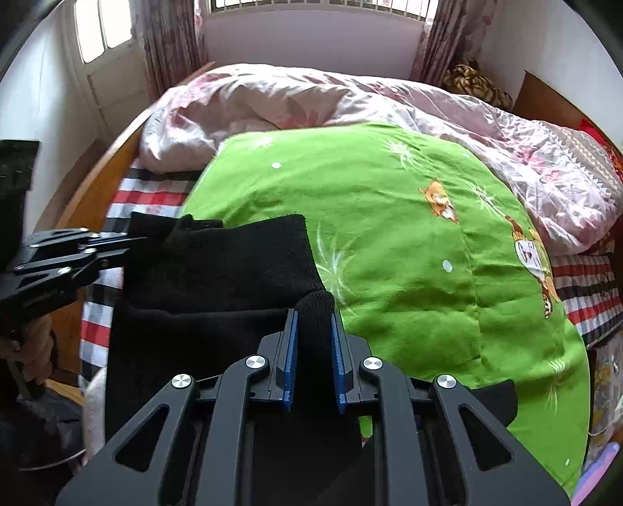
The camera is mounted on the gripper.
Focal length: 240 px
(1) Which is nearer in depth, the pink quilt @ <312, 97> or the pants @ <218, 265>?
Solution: pants
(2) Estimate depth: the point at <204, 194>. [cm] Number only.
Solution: 26.3
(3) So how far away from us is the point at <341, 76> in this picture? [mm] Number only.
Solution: 616
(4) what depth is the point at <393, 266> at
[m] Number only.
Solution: 0.179
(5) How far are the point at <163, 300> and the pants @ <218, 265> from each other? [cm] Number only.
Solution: 4.6
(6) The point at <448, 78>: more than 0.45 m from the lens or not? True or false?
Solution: true
